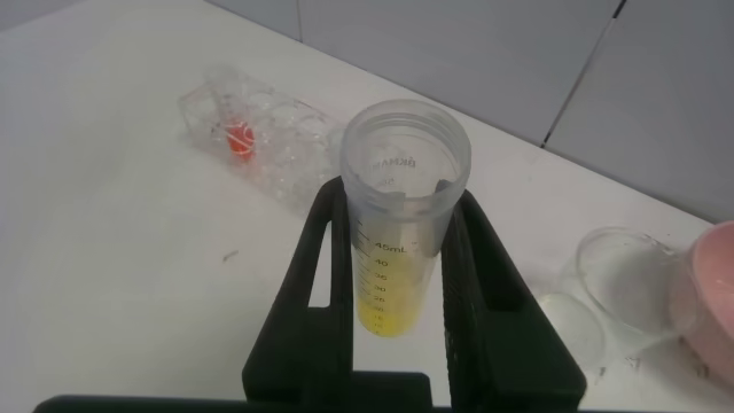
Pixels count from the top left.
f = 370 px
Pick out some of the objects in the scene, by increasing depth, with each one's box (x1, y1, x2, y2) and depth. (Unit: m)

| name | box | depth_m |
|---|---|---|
| pink bowl | [685, 221, 734, 385] | 0.333 |
| clear plastic packaging | [179, 65, 343, 216] | 0.403 |

